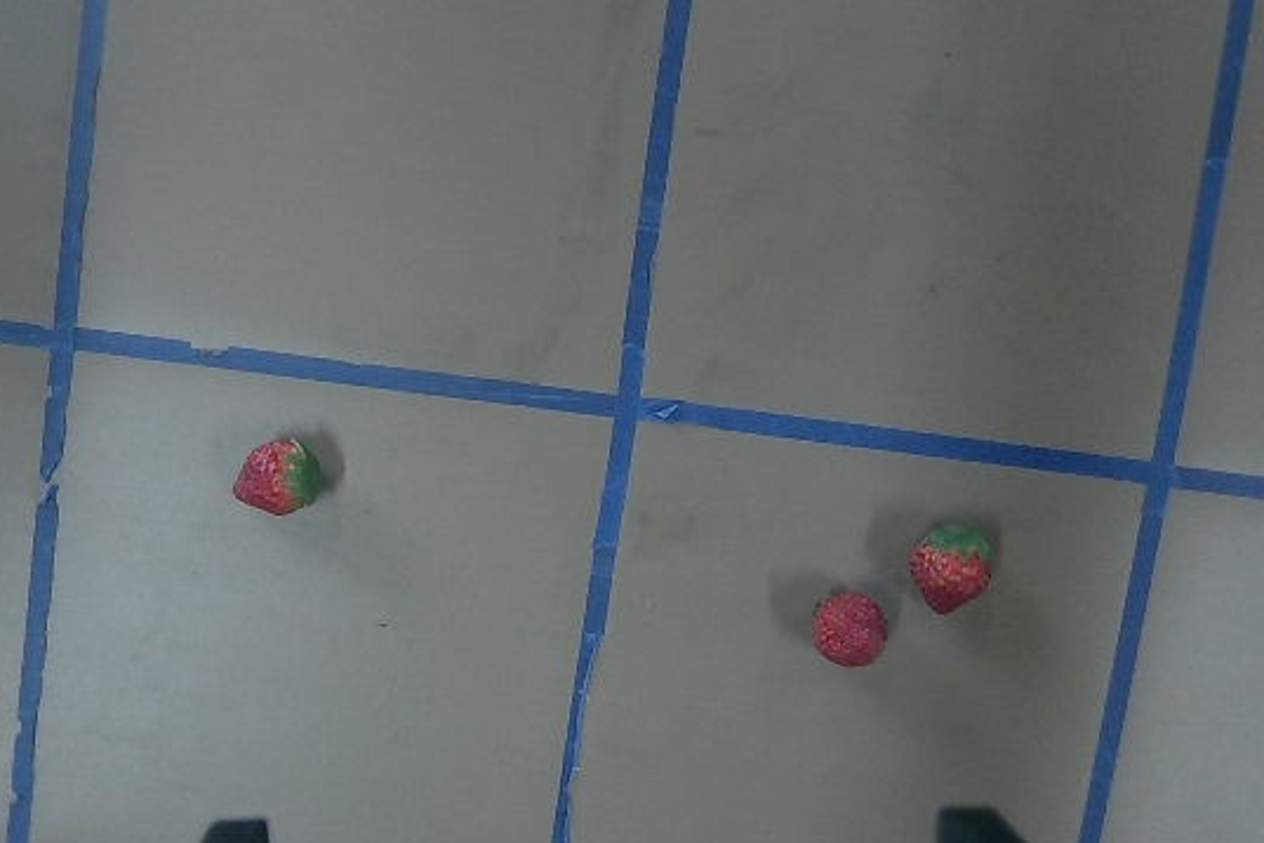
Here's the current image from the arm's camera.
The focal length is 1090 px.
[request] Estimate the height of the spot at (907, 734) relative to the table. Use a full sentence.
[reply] Relative to the table, the height of the spot at (907, 734) is 0.0 cm.
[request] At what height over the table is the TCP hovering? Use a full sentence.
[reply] The fingertips are 31.6 cm off the table.
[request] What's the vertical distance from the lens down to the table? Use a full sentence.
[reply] The lens's height over the table is 47.0 cm.
